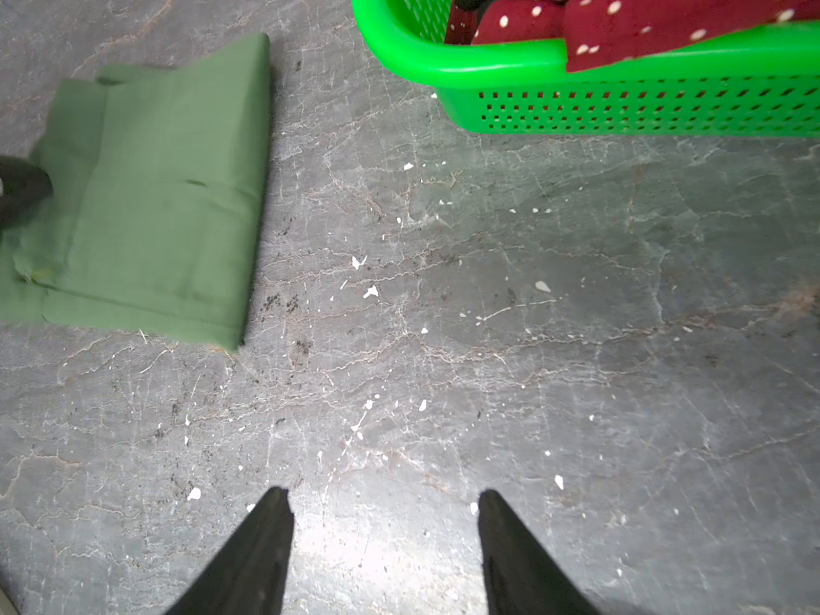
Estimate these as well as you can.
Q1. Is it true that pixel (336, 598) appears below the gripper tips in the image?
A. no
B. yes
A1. B. yes

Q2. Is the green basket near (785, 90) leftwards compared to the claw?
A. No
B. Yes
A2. A. No

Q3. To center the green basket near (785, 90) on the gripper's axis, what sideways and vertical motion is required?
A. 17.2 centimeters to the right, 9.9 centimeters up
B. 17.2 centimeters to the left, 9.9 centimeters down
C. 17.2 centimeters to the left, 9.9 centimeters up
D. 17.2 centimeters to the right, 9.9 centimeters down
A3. A. 17.2 centimeters to the right, 9.9 centimeters up

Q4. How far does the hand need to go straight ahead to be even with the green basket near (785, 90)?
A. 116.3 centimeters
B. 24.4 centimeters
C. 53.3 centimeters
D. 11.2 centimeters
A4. D. 11.2 centimeters

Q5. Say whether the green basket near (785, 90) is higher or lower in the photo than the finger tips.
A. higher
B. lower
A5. A. higher

